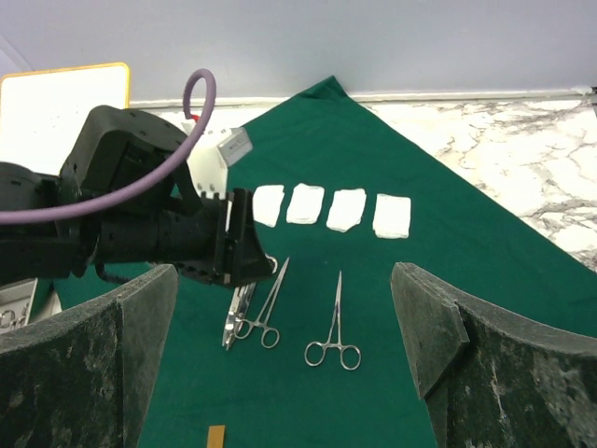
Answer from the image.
The scissors at pixel [328, 344] sit on which side of the fingers, left or right? Answer in a sentence. -> In this image, the scissors at pixel [328, 344] sit on the gripper's right.
what is distance of the scissors at pixel [328, 344] to the camera
(Unit: metres) Round it. Answer in a sentence. -> As far as I can tell, the scissors at pixel [328, 344] are 0.44 meters from the camera.
